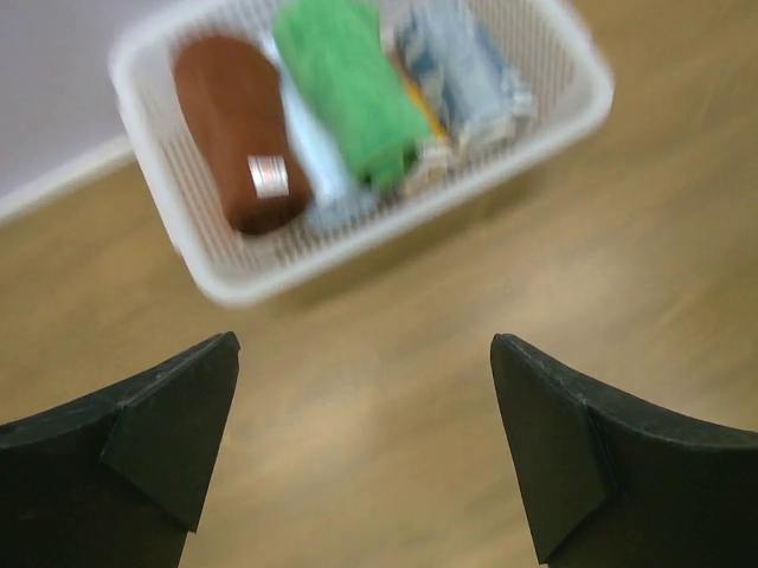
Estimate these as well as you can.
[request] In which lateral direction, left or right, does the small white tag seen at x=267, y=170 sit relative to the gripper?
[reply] left
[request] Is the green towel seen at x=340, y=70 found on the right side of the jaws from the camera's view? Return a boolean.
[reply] False
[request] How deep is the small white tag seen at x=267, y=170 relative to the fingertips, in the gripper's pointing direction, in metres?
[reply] 0.203
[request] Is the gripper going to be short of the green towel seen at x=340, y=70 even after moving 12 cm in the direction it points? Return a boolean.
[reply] True
